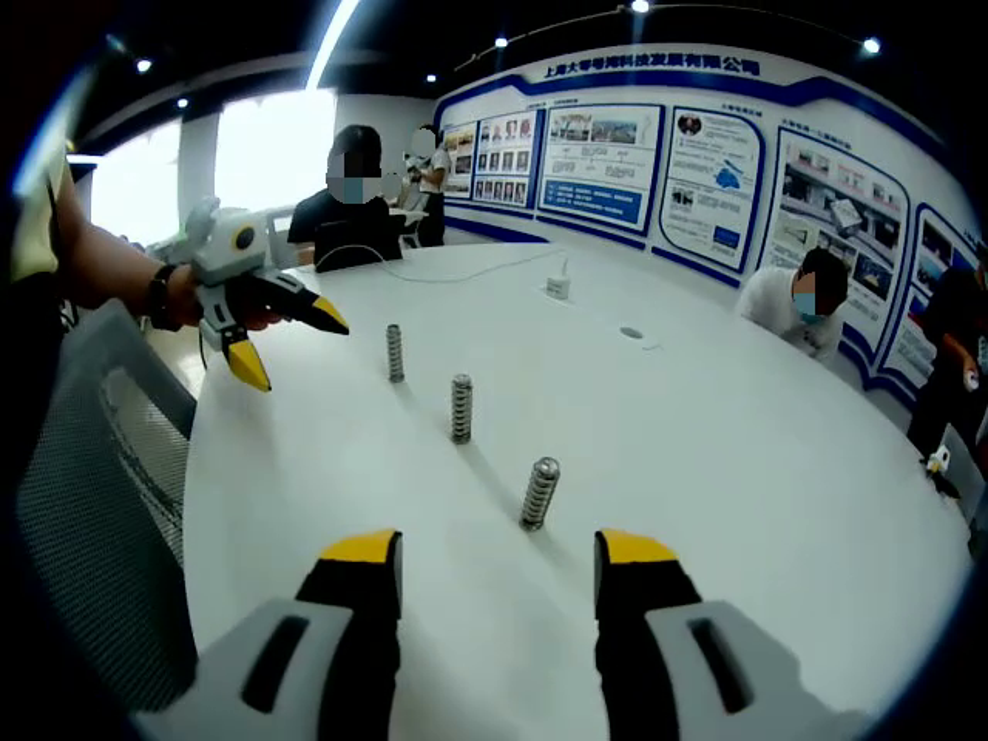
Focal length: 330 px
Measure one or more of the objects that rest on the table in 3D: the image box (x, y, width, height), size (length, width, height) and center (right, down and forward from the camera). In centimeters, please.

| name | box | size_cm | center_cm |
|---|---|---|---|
| metal spring | [519, 457, 41, 74] | [1.5, 0.8, 5.8] | [2.5, 7.5, 17.7] |

